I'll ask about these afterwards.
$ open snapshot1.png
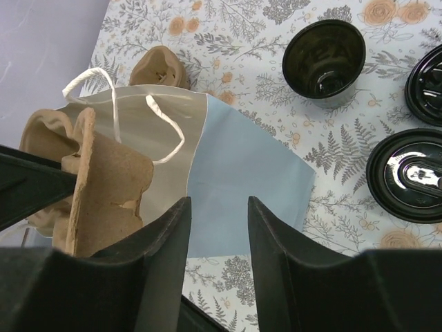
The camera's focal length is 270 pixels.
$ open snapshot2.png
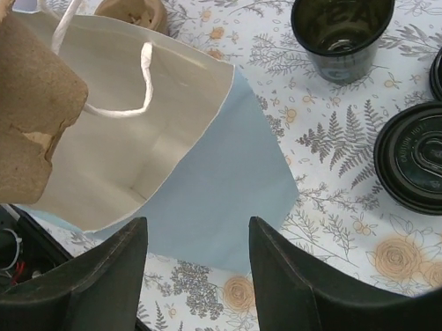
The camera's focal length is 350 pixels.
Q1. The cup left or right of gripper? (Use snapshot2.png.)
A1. right

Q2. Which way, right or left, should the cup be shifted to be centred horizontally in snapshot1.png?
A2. left

